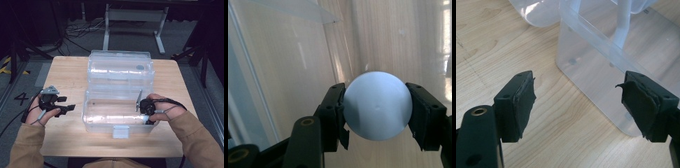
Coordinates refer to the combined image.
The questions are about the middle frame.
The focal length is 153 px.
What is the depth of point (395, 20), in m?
0.13
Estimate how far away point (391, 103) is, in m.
0.08
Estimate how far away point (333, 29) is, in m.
0.14
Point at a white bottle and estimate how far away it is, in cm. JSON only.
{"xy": [376, 113], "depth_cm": 8.1}
